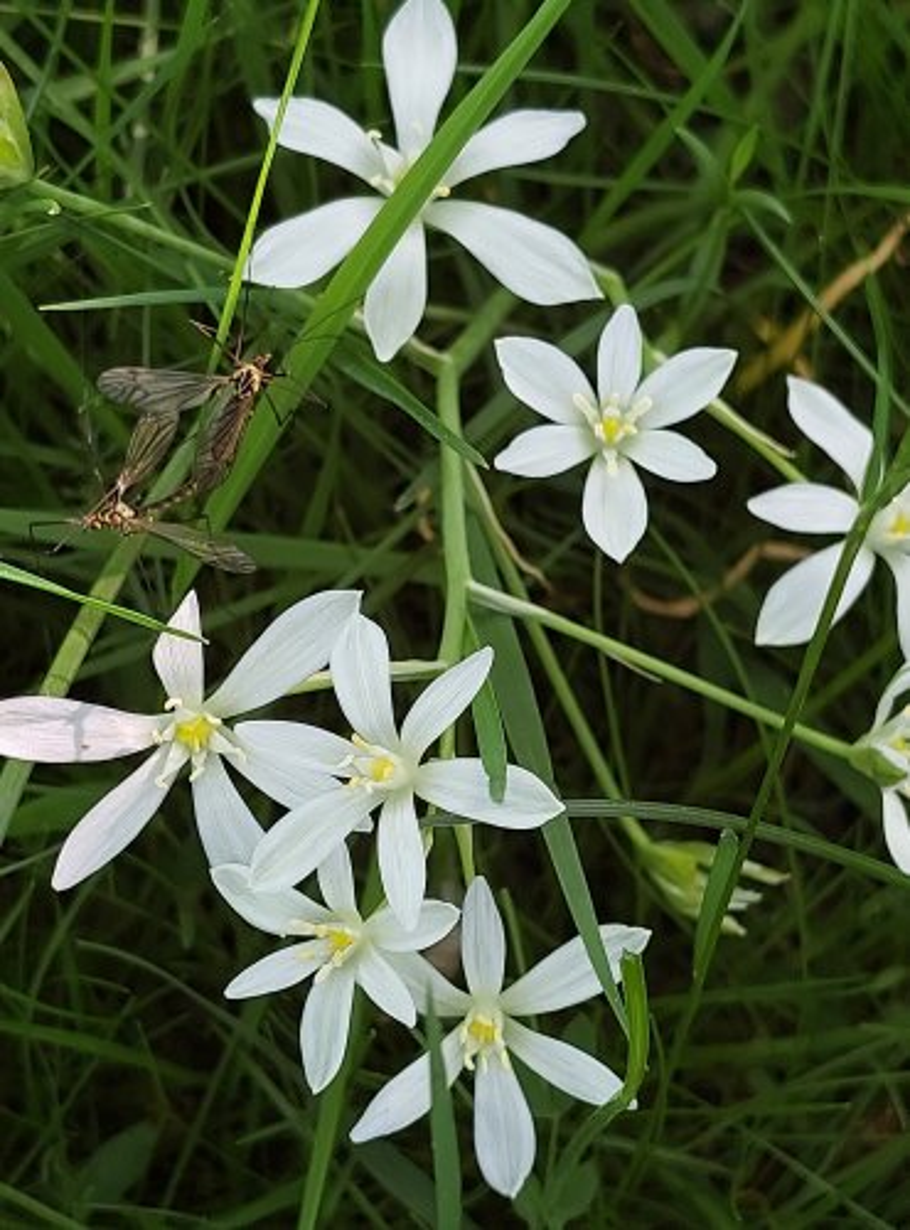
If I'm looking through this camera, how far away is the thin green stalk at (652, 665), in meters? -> 0.311 meters
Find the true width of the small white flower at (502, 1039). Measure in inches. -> 1.1 inches
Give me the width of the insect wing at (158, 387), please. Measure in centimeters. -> 0.5 centimeters
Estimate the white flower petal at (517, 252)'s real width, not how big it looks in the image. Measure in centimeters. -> 0.7 centimeters
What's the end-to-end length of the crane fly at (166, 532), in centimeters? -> 2.0 centimeters
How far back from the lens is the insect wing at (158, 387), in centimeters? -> 31.2 centimeters
